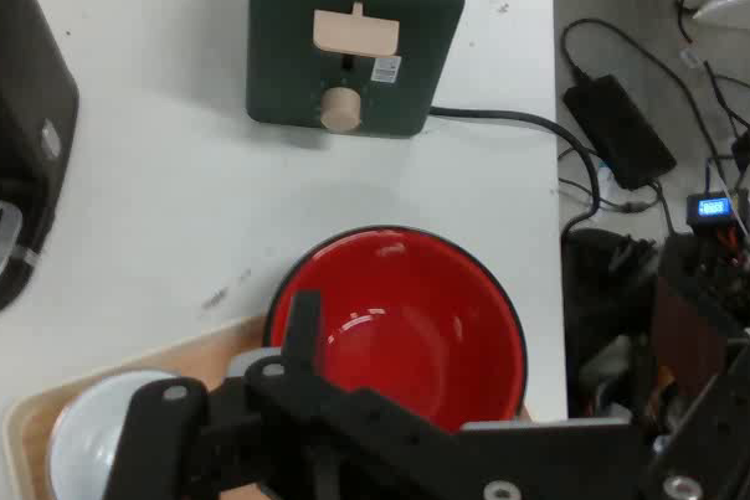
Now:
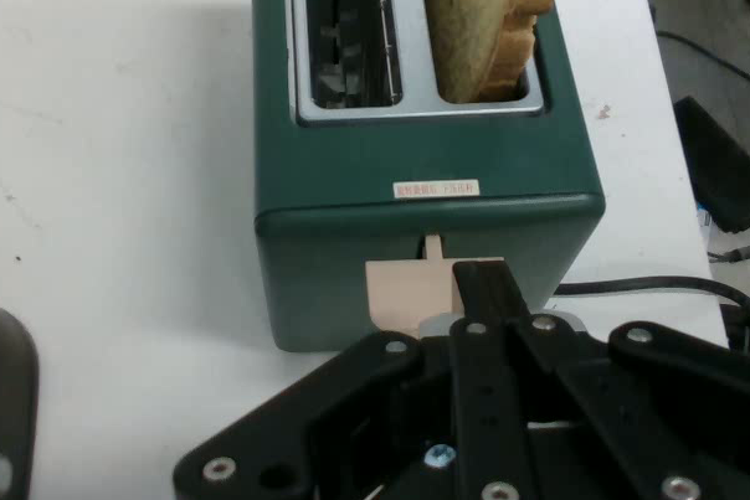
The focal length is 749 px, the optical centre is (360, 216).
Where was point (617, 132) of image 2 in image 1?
[510, 22]
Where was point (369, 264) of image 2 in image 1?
[317, 12]
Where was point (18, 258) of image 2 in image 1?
[68, 33]
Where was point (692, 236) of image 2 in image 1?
[547, 95]
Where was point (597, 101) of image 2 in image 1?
[501, 0]
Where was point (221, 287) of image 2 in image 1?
[212, 75]
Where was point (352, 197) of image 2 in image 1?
out of view
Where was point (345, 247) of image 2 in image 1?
[304, 2]
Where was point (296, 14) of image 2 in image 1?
out of view
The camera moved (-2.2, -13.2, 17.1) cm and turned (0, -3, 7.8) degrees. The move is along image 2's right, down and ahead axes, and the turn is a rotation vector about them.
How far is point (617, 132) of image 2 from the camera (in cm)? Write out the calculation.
In image 1: (510, 22)
Lens distortion: small
Corrected for the turn = (510, 22) rotated by (0, 3, -7.8) degrees = (523, -2)
Disparity in y = -2 - 132 = -134 px
Pixels from centre = -2 - 216 = -218 px
Depth = (focal length * move down - pixels from centre * move ahead) / disparity = (749 * (-13.2) - (-218) * 17.1) / (-134) = (-9886.8 - (-3727.8)) / (-134) = -6159 / (-134) = 46.0 cm
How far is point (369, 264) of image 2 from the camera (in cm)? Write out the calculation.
In image 1: (317, 12)
Lens distortion: small
Corrected for the turn = (317, 12) rotated by (0, 3, -7.8) degrees = (329, 18)
Disparity in y = 18 - 264 = -246 px
Pixels from centre = 18 - 216 = -198 px
Depth = (focal length * move down - pixels from centre * move ahead) / disparity = (749 * (-13.2) - (-198) * 17.1) / (-246) = (-9886.8 - (-3385.8)) / (-246) = -6501 / (-246) = 26.4 cm
